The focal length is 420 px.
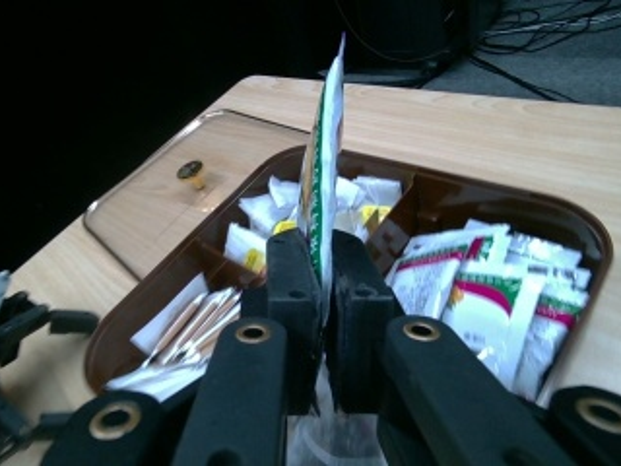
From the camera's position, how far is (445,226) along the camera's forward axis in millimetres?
329

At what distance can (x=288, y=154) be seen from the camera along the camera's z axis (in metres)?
0.370

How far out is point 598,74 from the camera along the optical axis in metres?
1.527

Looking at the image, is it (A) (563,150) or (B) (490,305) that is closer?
(B) (490,305)

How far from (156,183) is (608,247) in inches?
17.80

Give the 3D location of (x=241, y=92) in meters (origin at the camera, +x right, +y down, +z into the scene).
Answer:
(-0.103, -0.209, 0.619)

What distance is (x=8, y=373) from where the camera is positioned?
0.364m

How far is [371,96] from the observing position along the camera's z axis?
0.510 m

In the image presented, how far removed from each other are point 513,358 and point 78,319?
0.335 meters

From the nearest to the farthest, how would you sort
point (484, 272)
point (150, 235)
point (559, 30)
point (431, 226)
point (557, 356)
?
point (557, 356) → point (484, 272) → point (431, 226) → point (150, 235) → point (559, 30)

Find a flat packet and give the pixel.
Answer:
(323, 166)

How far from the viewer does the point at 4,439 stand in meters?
0.260

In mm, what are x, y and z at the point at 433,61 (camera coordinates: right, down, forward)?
(478, -674, 1693)

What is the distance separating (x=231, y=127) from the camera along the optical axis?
554 mm

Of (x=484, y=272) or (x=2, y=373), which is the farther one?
(x=2, y=373)

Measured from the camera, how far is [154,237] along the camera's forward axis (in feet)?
1.441

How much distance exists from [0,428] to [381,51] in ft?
5.769

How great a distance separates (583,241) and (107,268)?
16.12 inches
